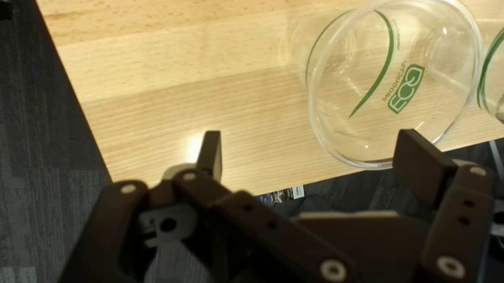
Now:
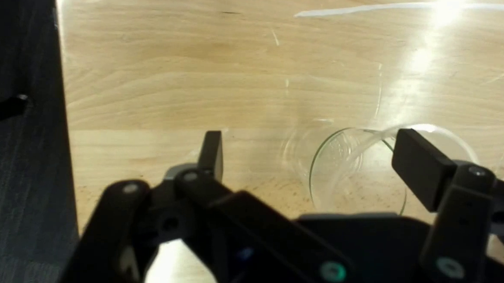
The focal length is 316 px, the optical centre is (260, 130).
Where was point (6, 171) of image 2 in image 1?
[18, 86]
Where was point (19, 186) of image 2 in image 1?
[35, 99]
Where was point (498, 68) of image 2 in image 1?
out of view
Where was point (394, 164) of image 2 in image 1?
moved
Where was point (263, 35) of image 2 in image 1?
out of view
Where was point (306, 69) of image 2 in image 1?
out of view
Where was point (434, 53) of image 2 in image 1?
out of view
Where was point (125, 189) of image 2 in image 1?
on the gripper
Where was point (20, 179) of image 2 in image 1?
[34, 92]
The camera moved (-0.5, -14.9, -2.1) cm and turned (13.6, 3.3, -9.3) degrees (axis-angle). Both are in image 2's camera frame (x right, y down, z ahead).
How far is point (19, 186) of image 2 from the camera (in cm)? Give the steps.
Same point in image 1: (35, 99)
Lens distortion: small
With the camera's turn undone = (35, 99) rotated by (-13.6, -3.3, 9.3) degrees = (11, 135)
Disparity in y = 135 - 186 = -51 px
Pixels from centre = 135 - 130 = 5 px
Depth = (focal length * move down - pixels from centre * move ahead) / disparity = (316 * (-14.9) - 5 * (-2.1)) / (-51) = (-4708.4 - (-10.5)) / (-51) = -4697.9 / (-51) = 92.1 cm
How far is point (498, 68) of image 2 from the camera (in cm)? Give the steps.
Same point in image 1: out of view, so can't triangulate
Estimated depth ≈ 27.5 cm
